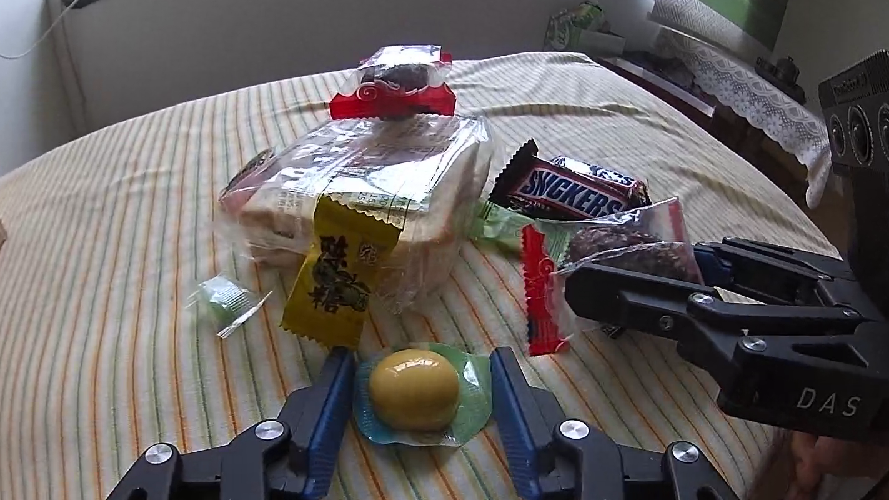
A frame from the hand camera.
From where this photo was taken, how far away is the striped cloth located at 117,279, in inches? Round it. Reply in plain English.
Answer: In camera coordinates, the striped cloth located at 117,279 has a depth of 5in.
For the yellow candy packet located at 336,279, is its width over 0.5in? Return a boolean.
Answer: True
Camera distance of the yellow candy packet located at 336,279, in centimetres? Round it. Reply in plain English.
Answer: The yellow candy packet located at 336,279 sits 12cm from the camera.
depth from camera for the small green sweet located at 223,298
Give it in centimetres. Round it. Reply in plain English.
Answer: The small green sweet located at 223,298 lies at roughly 12cm from the camera.
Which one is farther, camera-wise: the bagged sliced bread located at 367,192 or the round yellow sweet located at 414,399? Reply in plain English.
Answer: Of the pair the bagged sliced bread located at 367,192 and the round yellow sweet located at 414,399, the one farther out is the bagged sliced bread.
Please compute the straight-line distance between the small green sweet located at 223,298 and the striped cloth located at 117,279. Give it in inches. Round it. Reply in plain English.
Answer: The Euclidean distance from the small green sweet located at 223,298 to the striped cloth located at 117,279 measures 3in.
